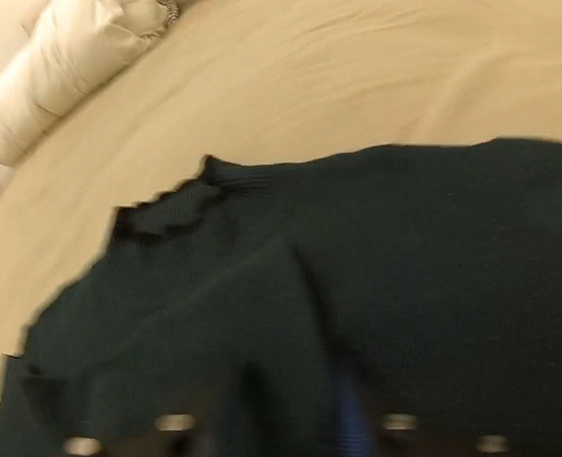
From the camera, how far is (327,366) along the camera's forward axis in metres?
0.107

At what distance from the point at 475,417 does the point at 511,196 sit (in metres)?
0.093

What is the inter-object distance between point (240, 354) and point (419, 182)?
0.111 m

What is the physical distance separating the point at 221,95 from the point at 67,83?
890 mm

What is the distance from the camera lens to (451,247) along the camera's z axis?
4.52 inches

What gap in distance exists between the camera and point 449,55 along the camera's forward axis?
0.707 feet

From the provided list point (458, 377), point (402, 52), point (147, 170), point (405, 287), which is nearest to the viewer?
point (458, 377)

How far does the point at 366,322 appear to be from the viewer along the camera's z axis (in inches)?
4.46

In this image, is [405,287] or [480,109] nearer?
[405,287]

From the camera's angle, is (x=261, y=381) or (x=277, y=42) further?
(x=277, y=42)

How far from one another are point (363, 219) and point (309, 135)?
0.100m

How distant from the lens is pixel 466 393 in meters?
0.083

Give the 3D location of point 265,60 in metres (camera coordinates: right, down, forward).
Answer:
(-0.018, -0.200, 0.343)

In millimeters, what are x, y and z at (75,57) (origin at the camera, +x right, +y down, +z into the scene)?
(-643, -580, 772)

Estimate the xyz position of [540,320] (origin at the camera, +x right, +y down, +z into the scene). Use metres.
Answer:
(0.092, 0.028, 0.083)

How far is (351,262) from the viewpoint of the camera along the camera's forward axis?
0.435 ft

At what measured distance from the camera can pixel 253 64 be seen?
13.76 inches

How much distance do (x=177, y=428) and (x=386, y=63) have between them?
0.284m

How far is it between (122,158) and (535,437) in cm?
44.0

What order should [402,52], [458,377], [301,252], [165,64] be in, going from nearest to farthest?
[458,377], [301,252], [402,52], [165,64]

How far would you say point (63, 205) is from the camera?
0.394m

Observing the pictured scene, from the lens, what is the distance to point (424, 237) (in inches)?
4.85

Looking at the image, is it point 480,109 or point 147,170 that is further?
point 147,170
